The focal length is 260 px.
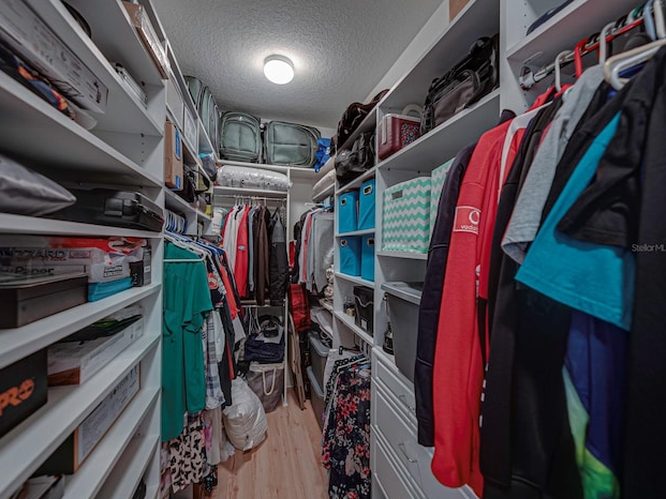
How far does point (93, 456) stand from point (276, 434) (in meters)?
1.56

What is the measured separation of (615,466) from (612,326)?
0.19 metres

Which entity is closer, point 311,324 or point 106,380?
point 106,380

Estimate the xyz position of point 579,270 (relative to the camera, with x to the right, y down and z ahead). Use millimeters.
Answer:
(334, 28, 354)

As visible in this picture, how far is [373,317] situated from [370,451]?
0.65 metres

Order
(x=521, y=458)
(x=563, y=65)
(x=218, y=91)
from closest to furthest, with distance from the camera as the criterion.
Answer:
(x=521, y=458)
(x=563, y=65)
(x=218, y=91)

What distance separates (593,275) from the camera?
0.35 meters

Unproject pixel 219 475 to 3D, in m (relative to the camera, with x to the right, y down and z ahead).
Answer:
(-0.72, 1.42, 1.61)

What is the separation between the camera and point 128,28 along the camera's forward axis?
0.72 m

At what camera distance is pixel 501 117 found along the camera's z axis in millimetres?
631

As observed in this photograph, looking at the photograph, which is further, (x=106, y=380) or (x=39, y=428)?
(x=106, y=380)

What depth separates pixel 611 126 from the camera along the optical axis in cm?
36

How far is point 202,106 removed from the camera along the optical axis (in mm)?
1810

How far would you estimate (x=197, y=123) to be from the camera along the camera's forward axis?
5.42 ft

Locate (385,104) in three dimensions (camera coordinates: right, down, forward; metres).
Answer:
(0.26, -0.72, 1.26)

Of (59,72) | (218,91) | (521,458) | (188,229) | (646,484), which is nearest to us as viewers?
(646,484)

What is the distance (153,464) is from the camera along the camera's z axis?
96 cm

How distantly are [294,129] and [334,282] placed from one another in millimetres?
1612

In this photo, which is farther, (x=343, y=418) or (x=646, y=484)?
(x=343, y=418)

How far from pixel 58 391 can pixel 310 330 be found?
194cm

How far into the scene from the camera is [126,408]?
2.84 ft

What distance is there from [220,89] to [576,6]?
2.27 m

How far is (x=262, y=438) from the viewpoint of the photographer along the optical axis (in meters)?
1.87
